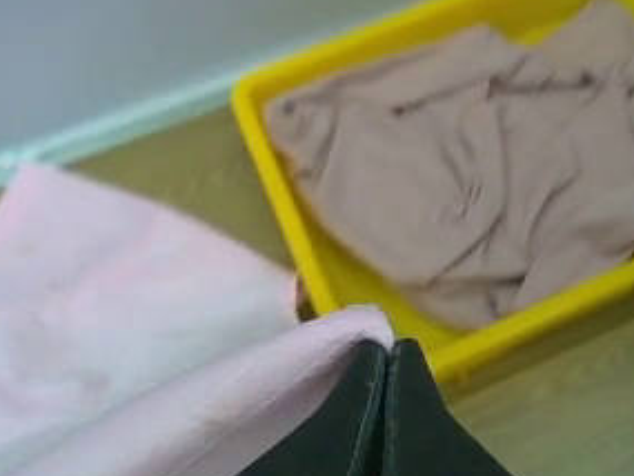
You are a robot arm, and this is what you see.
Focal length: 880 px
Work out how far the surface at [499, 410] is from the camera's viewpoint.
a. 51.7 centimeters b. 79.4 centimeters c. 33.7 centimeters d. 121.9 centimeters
a
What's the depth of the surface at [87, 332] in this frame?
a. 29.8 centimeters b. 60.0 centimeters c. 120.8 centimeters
b
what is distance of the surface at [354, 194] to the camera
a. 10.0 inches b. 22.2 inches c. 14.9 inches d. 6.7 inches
b
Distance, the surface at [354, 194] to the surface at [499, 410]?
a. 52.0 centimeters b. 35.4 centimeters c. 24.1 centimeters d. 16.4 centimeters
d
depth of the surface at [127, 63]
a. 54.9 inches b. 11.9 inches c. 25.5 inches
c
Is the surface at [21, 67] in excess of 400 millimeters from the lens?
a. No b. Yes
b
